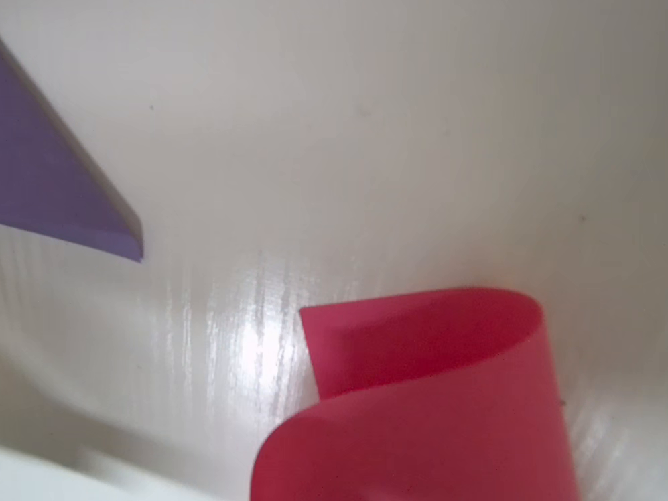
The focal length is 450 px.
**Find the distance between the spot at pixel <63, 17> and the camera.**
87 mm

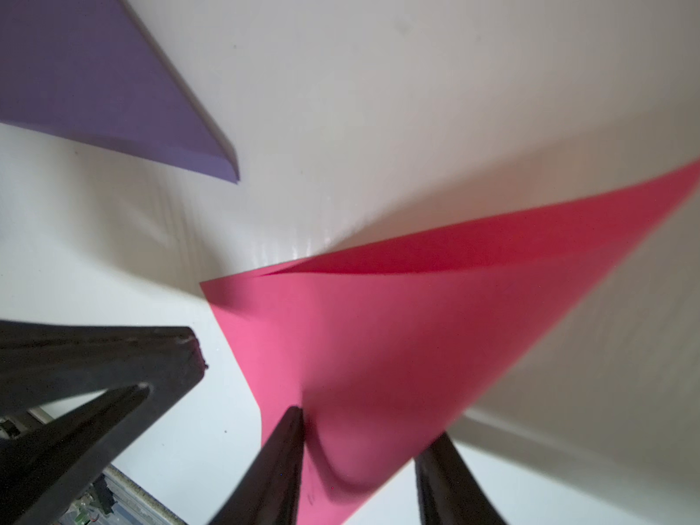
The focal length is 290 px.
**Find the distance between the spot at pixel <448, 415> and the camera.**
81 mm

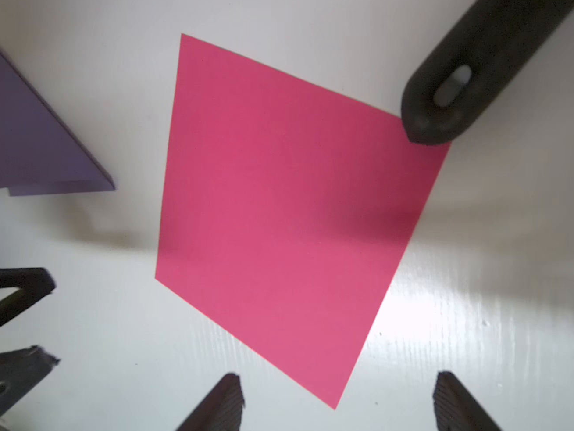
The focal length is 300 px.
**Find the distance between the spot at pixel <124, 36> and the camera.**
178 mm

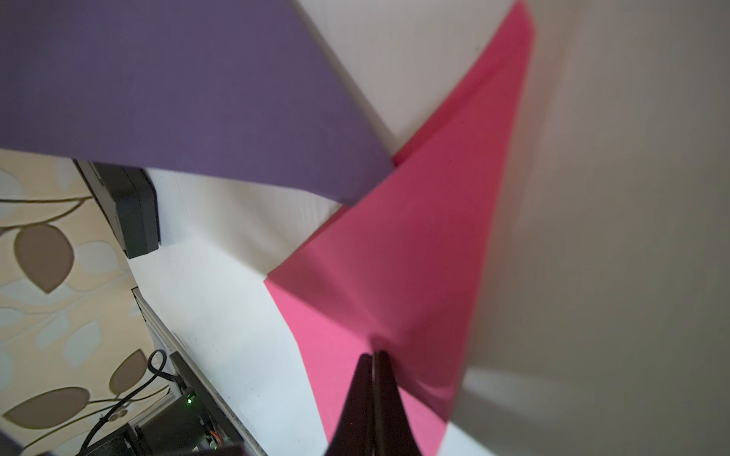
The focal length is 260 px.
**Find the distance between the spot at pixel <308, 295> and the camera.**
108 mm

